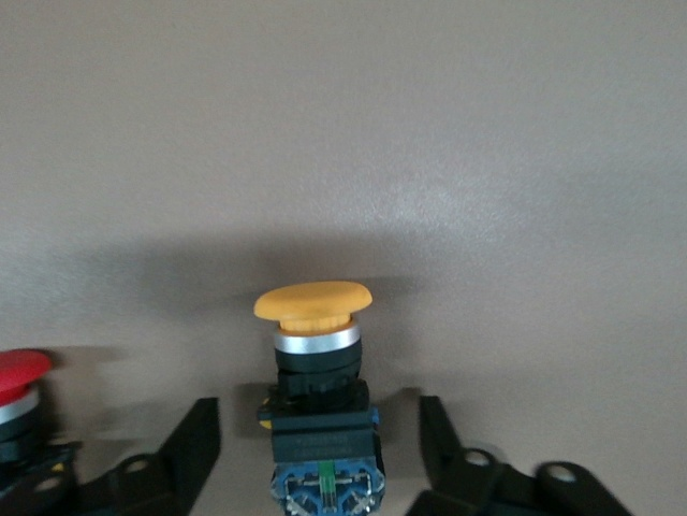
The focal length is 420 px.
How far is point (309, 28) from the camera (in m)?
0.16
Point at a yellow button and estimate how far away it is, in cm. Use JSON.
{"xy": [306, 309], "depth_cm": 13.7}
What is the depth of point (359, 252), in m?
0.16
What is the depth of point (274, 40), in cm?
15.7
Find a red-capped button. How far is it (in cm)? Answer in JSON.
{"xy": [23, 366], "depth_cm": 14.7}
